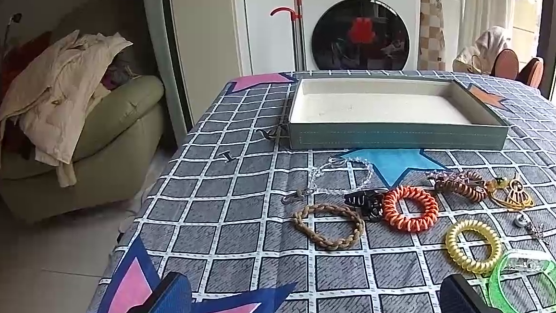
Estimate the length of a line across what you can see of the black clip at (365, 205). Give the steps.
Actual size ≈ 3.3 cm
Opposite edges: (346, 205), (382, 205)
Size in the image = 382 − 346 = 36 px
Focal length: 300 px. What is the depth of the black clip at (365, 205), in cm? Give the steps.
Distance from the camera = focal length × actual size ÷ size in the image = 300 × 3.3 ÷ 36 = 27.5 cm
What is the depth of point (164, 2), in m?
0.915
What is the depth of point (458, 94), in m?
0.476
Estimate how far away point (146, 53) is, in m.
1.081
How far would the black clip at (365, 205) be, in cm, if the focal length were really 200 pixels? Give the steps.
Distance from the camera = focal length × actual size ÷ size in the image = 200 × 3.3 ÷ 36 = 18.3 cm
